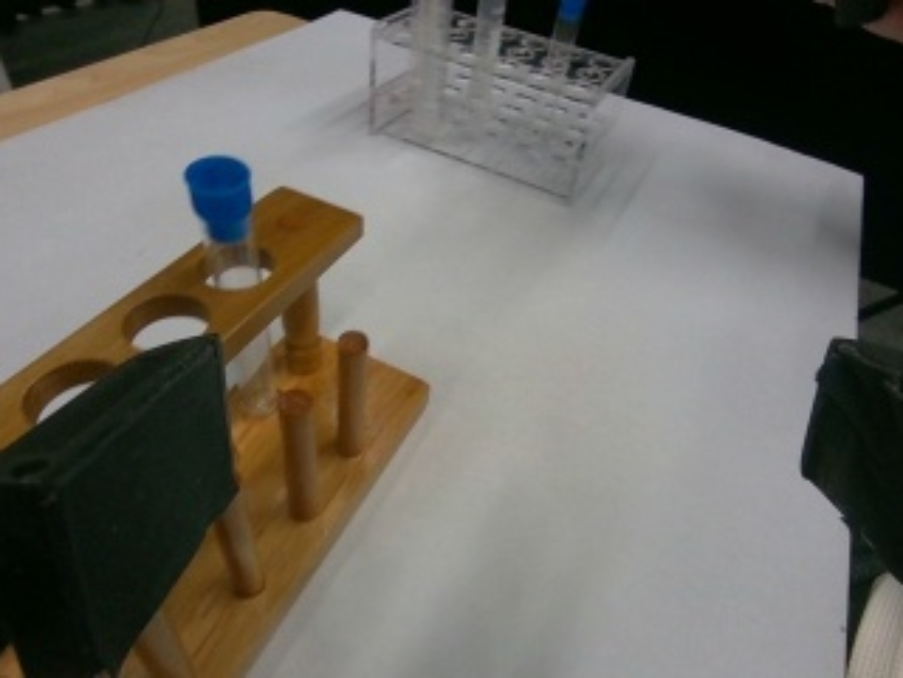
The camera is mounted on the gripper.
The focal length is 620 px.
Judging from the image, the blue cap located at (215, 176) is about 22 millimeters long.
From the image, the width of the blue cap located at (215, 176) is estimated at 14 millimeters.
